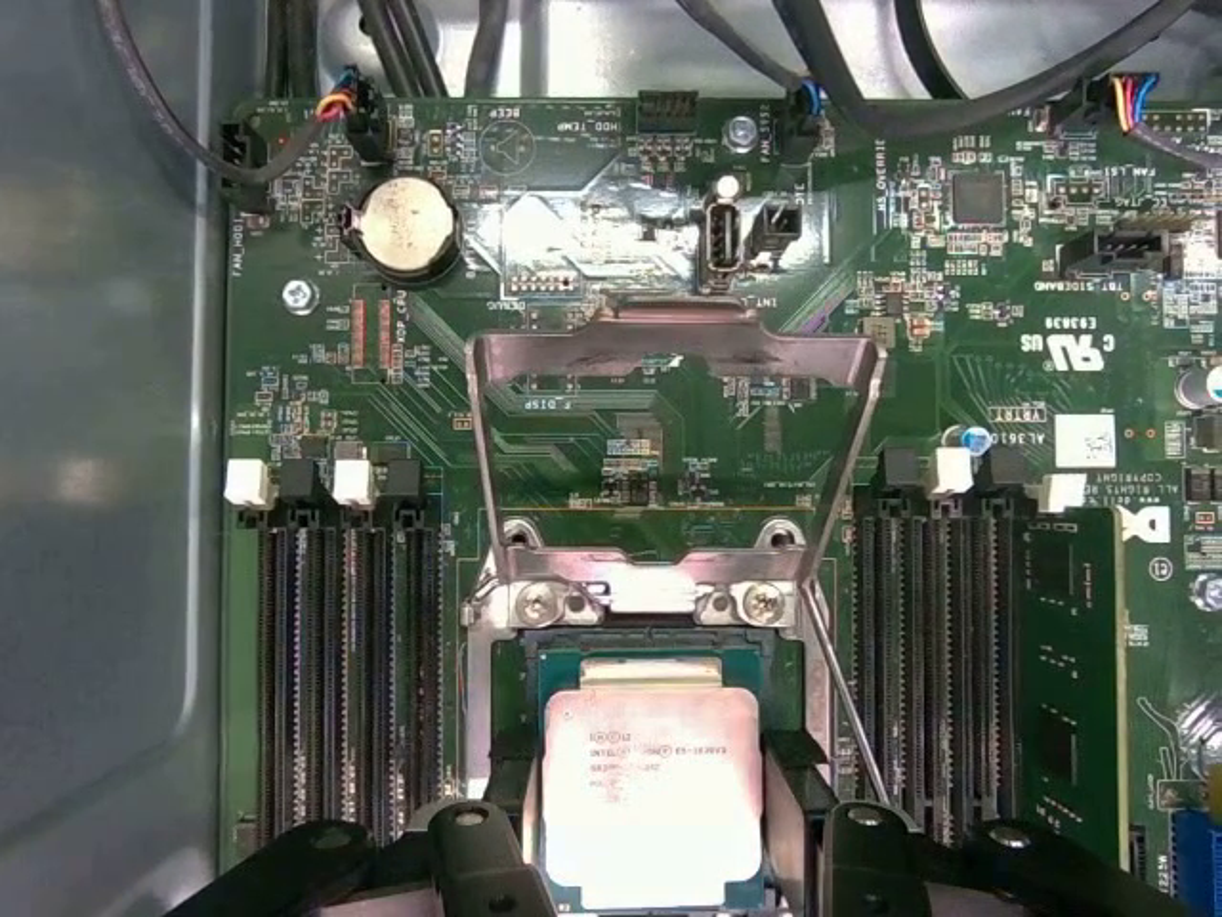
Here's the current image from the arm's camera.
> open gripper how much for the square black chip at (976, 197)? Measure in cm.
1.1
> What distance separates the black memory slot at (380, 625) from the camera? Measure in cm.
15.7
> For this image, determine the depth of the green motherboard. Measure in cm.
15.5
